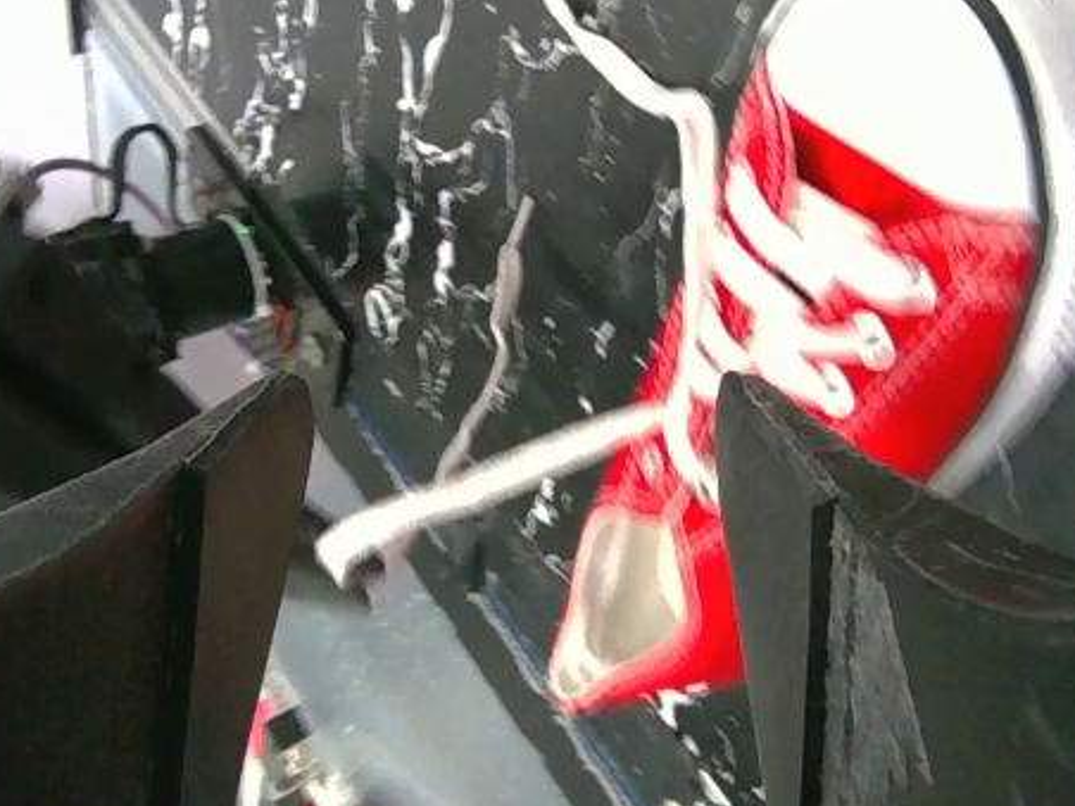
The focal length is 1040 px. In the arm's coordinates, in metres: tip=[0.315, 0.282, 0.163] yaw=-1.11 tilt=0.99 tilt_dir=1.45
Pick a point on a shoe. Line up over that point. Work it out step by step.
Shoe: pixel (926, 184)
Going straight down, the gripper lands at: (914, 238)
Offset right in the image ~ 0.001 m
Offset up in the image ~ 0.012 m
Image right, in the arm's axes = (cos(yaw), sin(yaw)) = (cos(-1.11), sin(-1.11)) = (0.445, -0.896)
Image up, in the arm's axes = (-sin(yaw), cos(yaw)) = (0.896, 0.445)
Move = offset right * image right + offset up * image up = 0.001 * (0.445, -0.896) + 0.012 * (0.896, 0.445) = (0.011, 0.004) m
New position = tip + move = (0.315, 0.282) + (0.011, 0.004) = (0.326, 0.286) m
Distance to move = sqrt(0.011**2 + 0.004**2) = 0.012 m
Lined up before the move (within 0.02 m)? 0.012 < 0.02, so yes
